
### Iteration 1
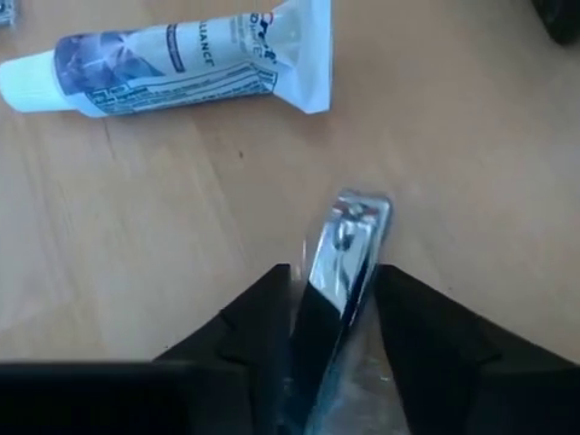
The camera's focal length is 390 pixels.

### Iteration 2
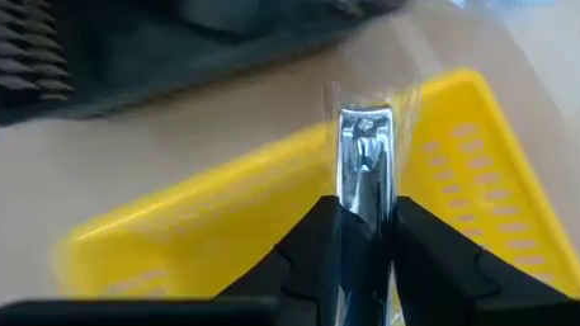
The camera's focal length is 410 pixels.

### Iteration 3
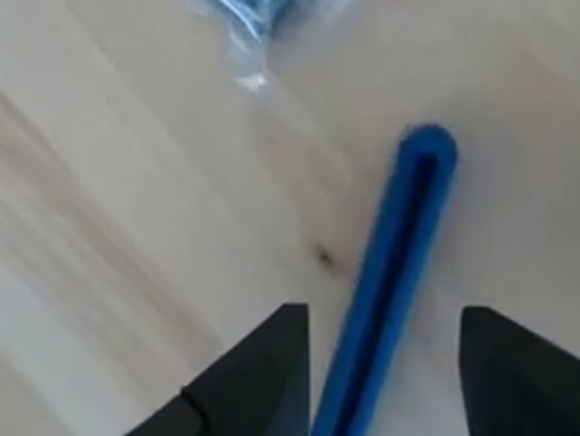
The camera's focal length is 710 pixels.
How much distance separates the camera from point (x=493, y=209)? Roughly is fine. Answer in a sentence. The depth is 5 in.
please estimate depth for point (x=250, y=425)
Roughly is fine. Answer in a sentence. I'd say 3 in.
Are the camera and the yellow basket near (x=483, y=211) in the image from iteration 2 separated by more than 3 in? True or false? true
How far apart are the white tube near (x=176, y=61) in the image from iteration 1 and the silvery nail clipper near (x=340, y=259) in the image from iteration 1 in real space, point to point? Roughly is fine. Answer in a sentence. I get 3 in.
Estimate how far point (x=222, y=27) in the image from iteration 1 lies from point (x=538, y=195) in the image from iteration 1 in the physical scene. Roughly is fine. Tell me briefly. Roughly 4 in.
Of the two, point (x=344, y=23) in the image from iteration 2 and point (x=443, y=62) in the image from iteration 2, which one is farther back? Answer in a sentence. Point (x=443, y=62) in the image from iteration 2 lies farther out.
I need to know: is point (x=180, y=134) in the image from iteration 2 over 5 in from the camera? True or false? true
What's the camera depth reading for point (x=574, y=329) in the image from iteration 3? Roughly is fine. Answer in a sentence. I'd estimate 5 in.
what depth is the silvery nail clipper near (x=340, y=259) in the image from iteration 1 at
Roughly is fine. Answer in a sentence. It's 4 in away.
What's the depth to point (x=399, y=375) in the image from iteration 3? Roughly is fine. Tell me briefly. Depth: 5 in.
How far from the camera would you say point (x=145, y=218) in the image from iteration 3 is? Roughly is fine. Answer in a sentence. Point (x=145, y=218) in the image from iteration 3 sits about 6 in away.
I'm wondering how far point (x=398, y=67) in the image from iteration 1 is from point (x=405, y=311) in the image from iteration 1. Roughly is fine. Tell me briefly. Looks like 3 in.
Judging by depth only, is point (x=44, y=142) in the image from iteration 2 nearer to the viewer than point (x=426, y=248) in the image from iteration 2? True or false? false
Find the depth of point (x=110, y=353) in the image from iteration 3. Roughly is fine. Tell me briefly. 6 in.
